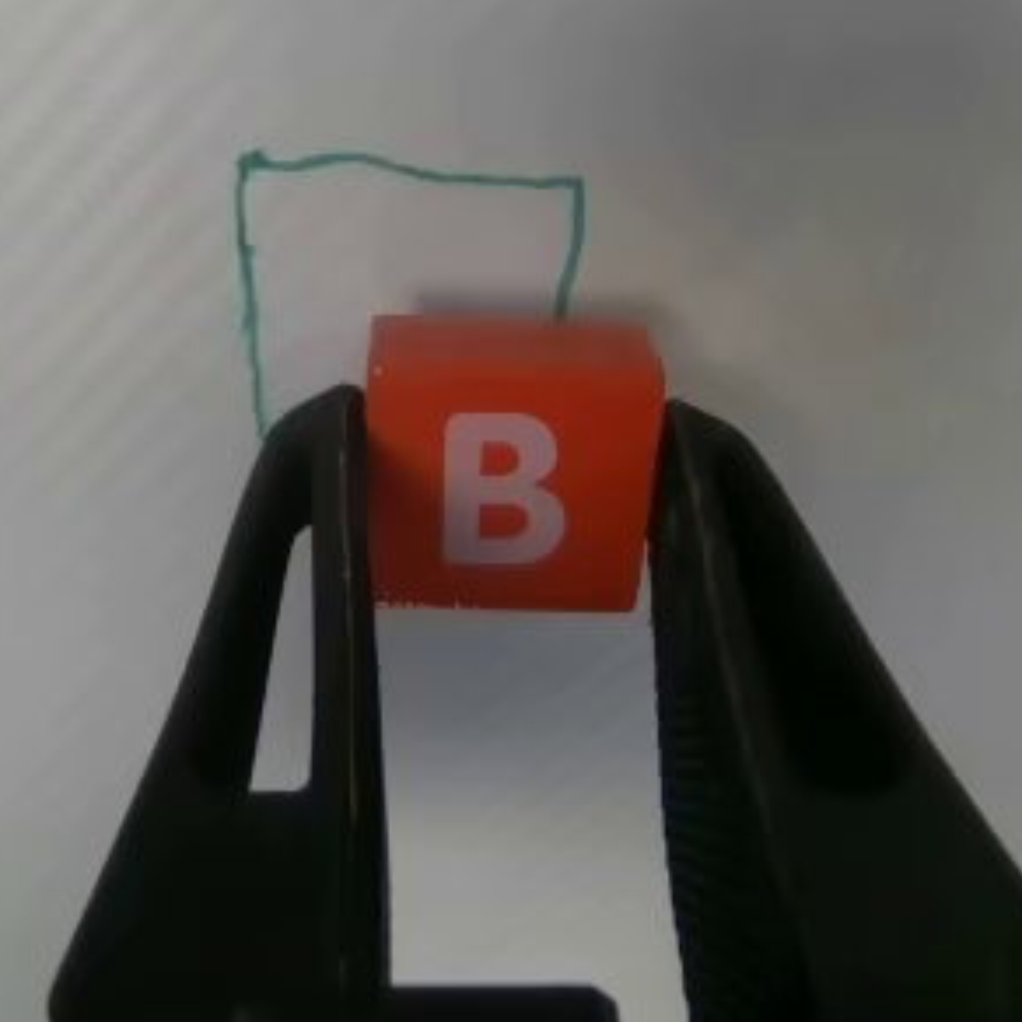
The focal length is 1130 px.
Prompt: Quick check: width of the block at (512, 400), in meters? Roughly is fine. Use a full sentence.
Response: The estimated width of the block at (512, 400) is 0.03 m.

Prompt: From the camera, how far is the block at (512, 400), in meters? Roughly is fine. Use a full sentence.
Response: The block at (512, 400) lies at roughly 0.11 m from the camera.

